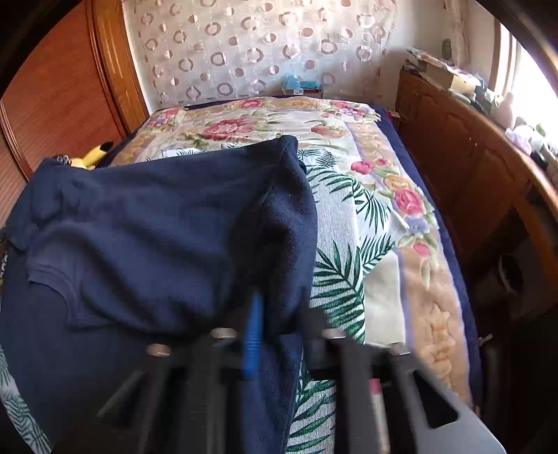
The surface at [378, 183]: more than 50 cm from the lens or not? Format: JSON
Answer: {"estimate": true}
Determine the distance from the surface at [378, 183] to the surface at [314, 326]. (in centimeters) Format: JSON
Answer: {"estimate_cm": 66.4}
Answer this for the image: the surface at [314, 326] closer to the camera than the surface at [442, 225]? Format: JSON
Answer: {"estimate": true}
